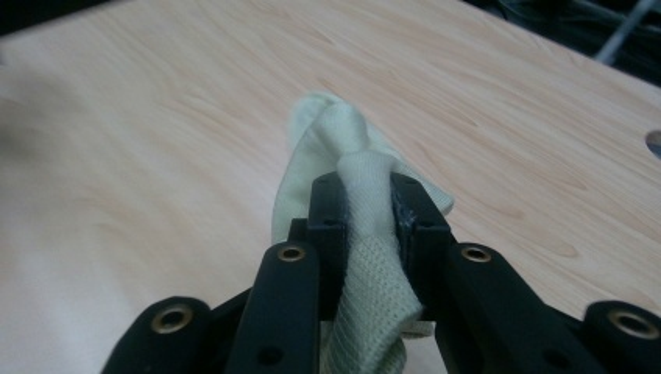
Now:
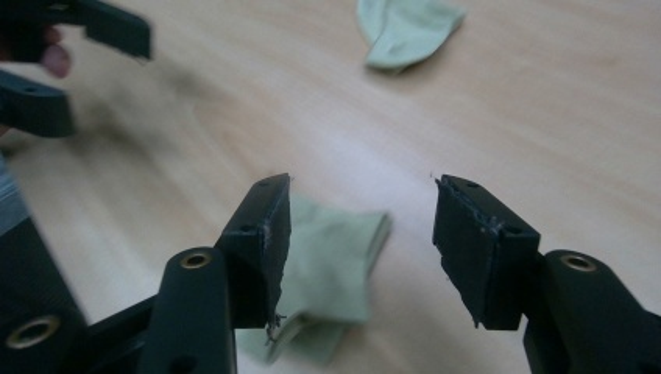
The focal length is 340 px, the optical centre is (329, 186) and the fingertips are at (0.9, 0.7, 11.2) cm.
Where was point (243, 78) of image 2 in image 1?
[158, 193]
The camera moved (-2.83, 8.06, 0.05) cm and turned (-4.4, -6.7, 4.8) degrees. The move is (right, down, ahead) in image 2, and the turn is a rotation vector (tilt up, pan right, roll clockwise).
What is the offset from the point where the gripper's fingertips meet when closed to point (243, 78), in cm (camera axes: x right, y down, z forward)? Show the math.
Same point in image 1: (158, 193)
Lens distortion: small
Without the rotation = (158, 193) rotated by (4.4, 6.7, -4.8) degrees = (205, 179)
Disparity in y = 179 − 78 = 101 px
Pixels from centre = 179 − 186 = -7 px
Depth = (focal length × move down − pixels from centre × move ahead) ÷ disparity = (340 × 8.06 − (-7) × 0.05) ÷ 101 = (2740.4 − (-0.35)) ÷ 101 = 2740.75 ÷ 101 = 27.1 cm
Right of the camera = (x − centre x) × depth ÷ focal length = (243 − 329) × 27.1 ÷ 340 = -6.9 cm
Down from the camera = (y − centre y) × depth ÷ focal length = (78 − 186) × 27.1 ÷ 340 = -8.6 cm
From the fingertips = (right, down, depth) − fingertips = (-6.9, -8.6, 27.1) − (0.9, 0.7, 11.2) = (-7.8, -9.3, 15.9) cm
Is that point where the fingertips would close? no
